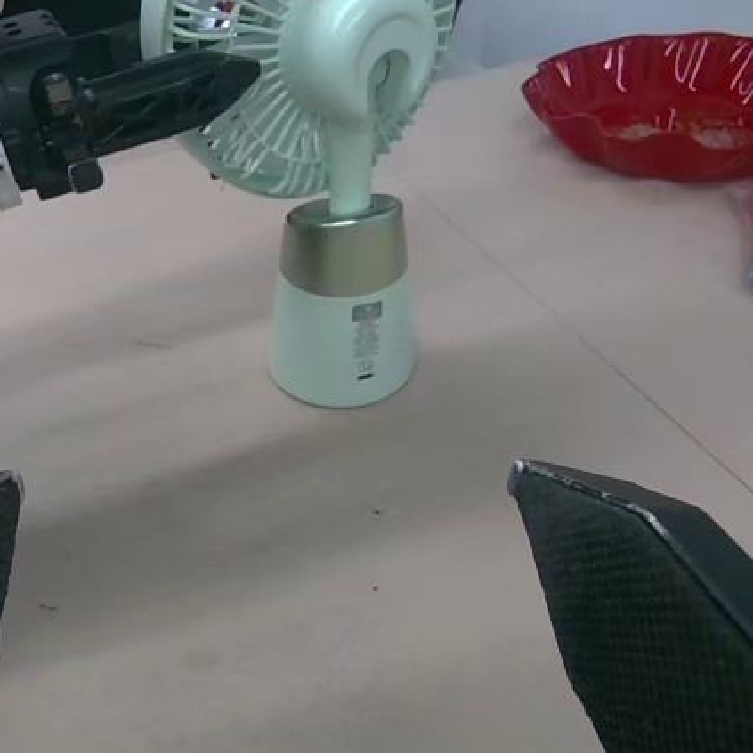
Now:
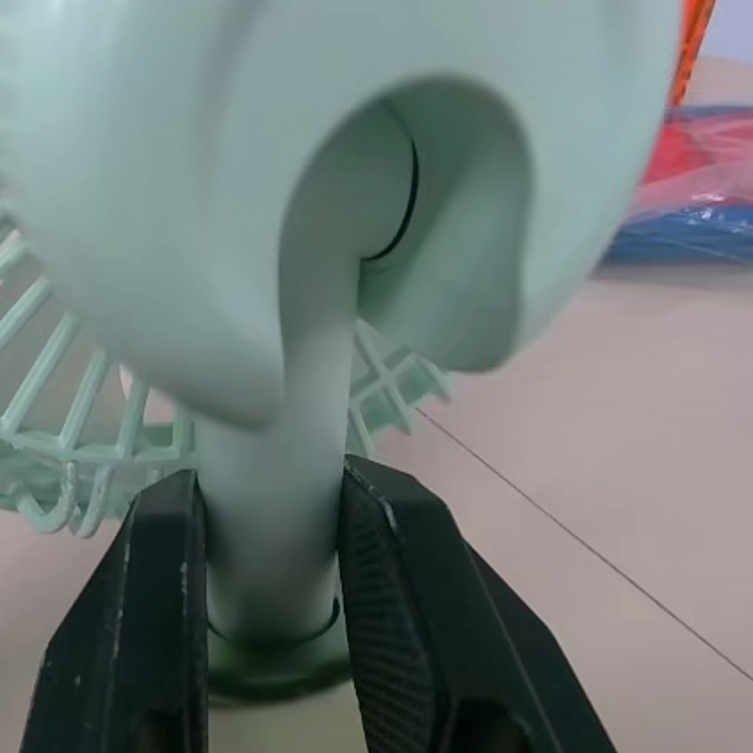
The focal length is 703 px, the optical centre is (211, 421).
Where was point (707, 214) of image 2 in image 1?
out of view
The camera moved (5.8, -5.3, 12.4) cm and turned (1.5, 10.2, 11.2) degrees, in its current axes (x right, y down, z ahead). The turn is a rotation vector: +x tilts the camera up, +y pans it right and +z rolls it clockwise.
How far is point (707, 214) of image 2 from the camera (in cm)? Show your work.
Same point in image 1: out of view, so can't triangulate
Depth ≈ 28.9 cm
